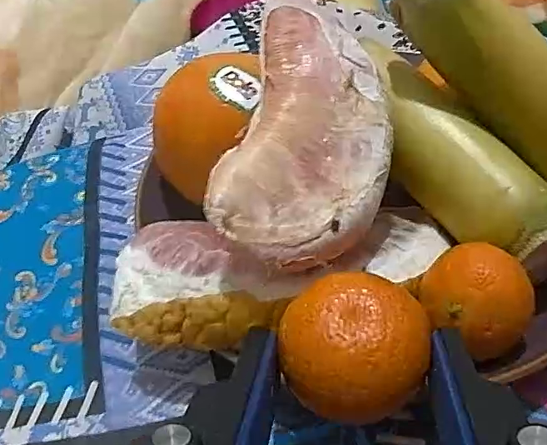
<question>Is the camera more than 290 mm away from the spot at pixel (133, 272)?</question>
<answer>No</answer>
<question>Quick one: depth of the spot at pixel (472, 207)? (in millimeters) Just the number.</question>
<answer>148</answer>
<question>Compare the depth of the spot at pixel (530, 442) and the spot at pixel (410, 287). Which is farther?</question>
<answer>spot at pixel (410, 287)</answer>
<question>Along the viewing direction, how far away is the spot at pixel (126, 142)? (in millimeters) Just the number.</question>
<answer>247</answer>
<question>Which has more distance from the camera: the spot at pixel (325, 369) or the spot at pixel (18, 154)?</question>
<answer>spot at pixel (18, 154)</answer>
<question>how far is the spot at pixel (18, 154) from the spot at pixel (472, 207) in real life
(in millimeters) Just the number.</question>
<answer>340</answer>
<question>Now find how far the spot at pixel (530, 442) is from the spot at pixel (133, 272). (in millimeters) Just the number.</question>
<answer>118</answer>
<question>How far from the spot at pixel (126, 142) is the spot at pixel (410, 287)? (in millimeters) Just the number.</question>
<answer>164</answer>
